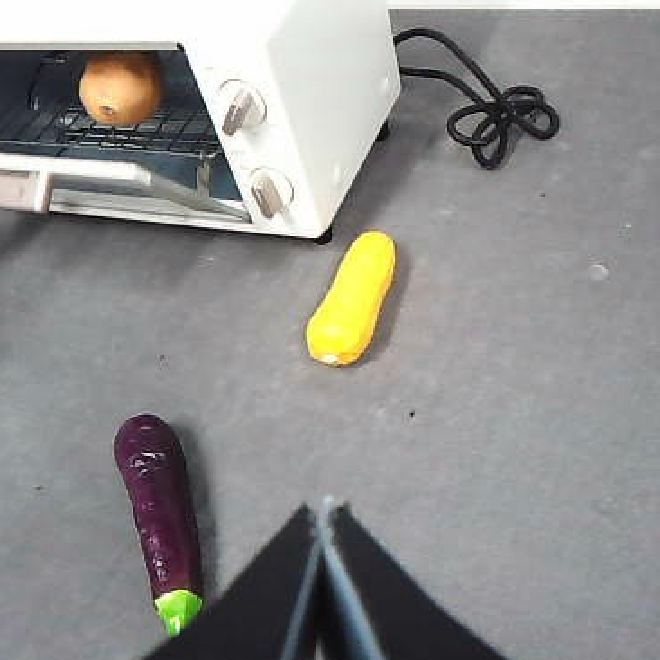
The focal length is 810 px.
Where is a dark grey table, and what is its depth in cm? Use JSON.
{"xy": [641, 390], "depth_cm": 53.8}
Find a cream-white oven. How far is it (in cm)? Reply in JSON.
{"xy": [280, 44], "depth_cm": 55.0}
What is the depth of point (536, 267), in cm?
62.9
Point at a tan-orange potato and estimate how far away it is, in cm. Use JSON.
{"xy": [118, 89], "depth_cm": 62.0}
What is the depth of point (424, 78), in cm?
80.3
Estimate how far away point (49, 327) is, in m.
0.70
